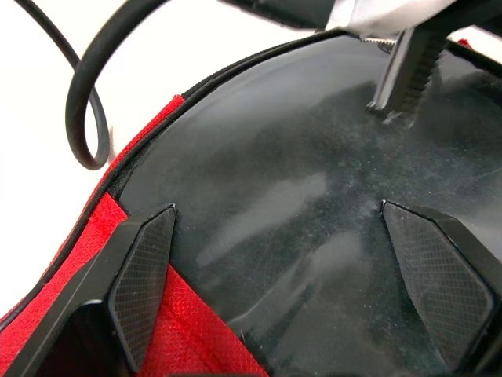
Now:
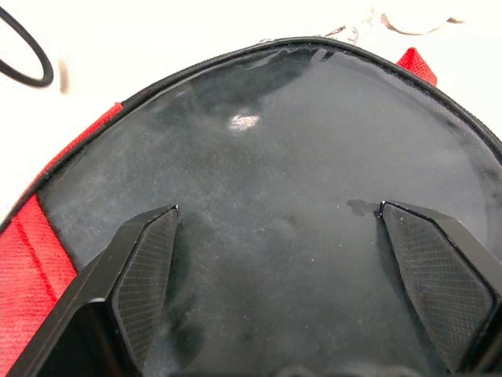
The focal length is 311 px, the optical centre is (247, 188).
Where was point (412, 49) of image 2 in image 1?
[464, 41]
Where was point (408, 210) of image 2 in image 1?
on the gripper
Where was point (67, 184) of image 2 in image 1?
[160, 186]
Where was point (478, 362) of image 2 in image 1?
on the gripper
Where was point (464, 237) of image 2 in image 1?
on the gripper
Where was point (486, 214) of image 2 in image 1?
out of view
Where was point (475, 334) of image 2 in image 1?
on the gripper
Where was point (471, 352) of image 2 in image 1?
on the gripper
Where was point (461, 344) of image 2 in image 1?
on the gripper
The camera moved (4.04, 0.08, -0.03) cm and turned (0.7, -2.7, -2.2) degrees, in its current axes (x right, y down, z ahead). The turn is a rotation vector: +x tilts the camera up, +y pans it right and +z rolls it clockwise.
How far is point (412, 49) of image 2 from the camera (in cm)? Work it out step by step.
Match in image 1: (464, 41)
Lens distortion: small
Corrected for the turn = (464, 41) rotated by (-0.7, 2.7, 2.2) degrees = (491, 49)
Disparity in x = 491 − 412 = 79 px
Pixels from centre = 491 − 247 = 244 px
Depth = (focal length × move right − pixels from centre × move ahead) ÷ disparity = (311 × 4.04 − 244 × (-0.03)) ÷ 79 = (1256.44 − (-7.32)) ÷ 79 = 1263.76 ÷ 79 = 16.0 cm
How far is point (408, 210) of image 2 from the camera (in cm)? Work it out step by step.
Match in image 1: it moves with the camera, so can't triangulate
Depth ≈ 8.7 cm
